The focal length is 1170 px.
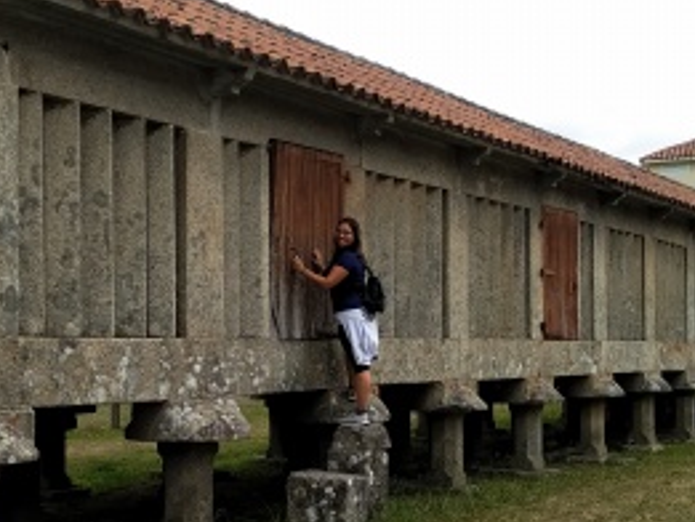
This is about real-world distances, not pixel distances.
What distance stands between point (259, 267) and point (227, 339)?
0.76 meters

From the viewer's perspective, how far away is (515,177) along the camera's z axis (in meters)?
13.7

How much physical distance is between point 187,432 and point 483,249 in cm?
575

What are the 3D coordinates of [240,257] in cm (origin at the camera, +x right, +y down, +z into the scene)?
(-84, -3, 919)

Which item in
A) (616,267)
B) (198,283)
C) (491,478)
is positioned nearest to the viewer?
(198,283)

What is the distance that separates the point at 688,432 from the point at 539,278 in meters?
5.87

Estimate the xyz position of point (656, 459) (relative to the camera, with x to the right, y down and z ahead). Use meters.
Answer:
(4.05, 2.61, 15.31)

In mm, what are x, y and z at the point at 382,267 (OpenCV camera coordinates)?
(327, 68, 11137)

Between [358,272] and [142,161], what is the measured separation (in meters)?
2.43

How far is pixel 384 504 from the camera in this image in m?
9.95

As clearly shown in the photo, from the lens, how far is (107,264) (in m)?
7.68

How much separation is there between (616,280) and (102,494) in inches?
318

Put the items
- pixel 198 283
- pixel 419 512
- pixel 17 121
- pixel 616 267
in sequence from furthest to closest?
pixel 616 267, pixel 419 512, pixel 198 283, pixel 17 121

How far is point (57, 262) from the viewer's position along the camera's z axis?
7.33 m

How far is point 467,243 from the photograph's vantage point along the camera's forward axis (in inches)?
495

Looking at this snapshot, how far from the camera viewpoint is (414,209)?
11.7 m

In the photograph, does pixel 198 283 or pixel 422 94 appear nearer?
pixel 198 283

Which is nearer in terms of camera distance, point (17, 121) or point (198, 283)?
point (17, 121)

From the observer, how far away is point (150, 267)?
8141mm

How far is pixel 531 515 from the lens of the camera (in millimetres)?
10242

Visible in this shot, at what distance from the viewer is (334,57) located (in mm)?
13216

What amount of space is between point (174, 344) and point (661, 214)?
11620 millimetres

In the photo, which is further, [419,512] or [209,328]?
[419,512]
